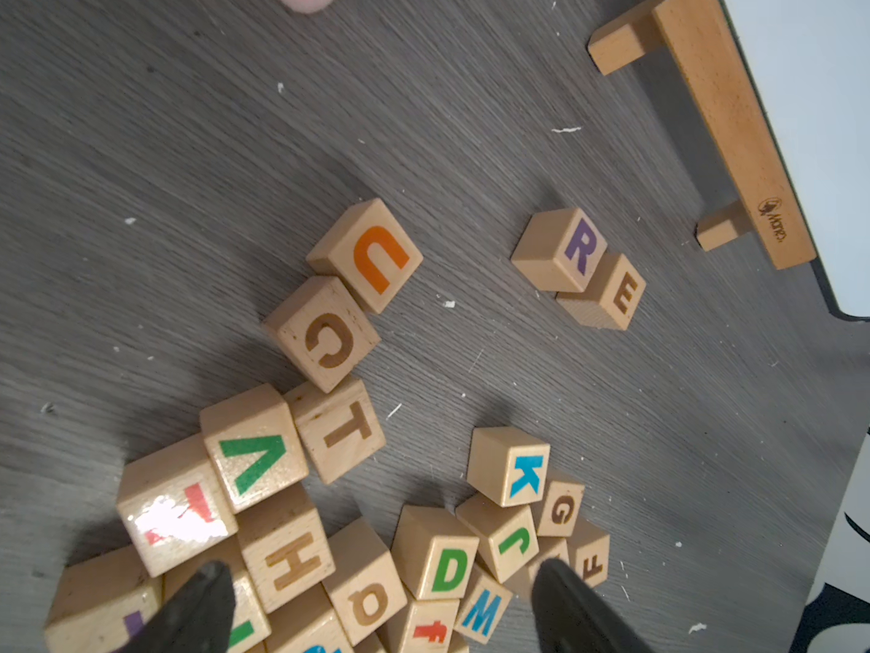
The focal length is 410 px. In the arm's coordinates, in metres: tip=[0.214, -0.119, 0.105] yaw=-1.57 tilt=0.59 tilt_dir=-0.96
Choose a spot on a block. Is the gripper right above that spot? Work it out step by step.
Block: pixel (366, 251)
Going straight down, the gripper lands at: (292, 479)
Offset right in the image ≈ 0.030 m
Offset up in the image ≈ 0.076 m
Image right, in the arm's axes = (cos(yaw), sin(yaw)) = (cos(-1.57), sin(-1.57)) = (0.001, -1.000)
Image up, in the arm's axes = (-sin(yaw), cos(yaw)) = (1.000, 0.001)
Move = offset right * image right + offset up * image up = 0.030 * (0.001, -1.000) + 0.076 * (1.000, 0.001) = (0.076, -0.030) m
Goal = tip + move = (0.214, -0.119) + (0.076, -0.030) = (0.290, -0.149) m
Length of the move = sqrt(0.076^2 + (-0.030)^2) = 0.082 m
Lined up (within 0.02 m)? 0.082 >= 0.02, so no
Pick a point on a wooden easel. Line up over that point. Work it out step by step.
Wooden easel: pixel (686, 23)
Going straight down, the gripper lands at: (292, 479)
Offset right in the image ≈ 0.177 m
Offset up in the image ≈ 0.172 m
Image right, in the arm's axes = (cos(yaw), sin(yaw)) = (cos(-1.57), sin(-1.57)) = (0.001, -1.000)
Image up, in the arm's axes = (-sin(yaw), cos(yaw)) = (1.000, 0.001)
Move = offset right * image right + offset up * image up = 0.177 * (0.001, -1.000) + 0.172 * (1.000, 0.001) = (0.172, -0.177) m
Goal = tip + move = (0.214, -0.119) + (0.172, -0.177) = (0.386, -0.296) m
Length of the move = sqrt(0.172^2 + (-0.177)^2) = 0.247 m
Lined up before moving (within 0.02 m)? 0.247 >= 0.02, so no
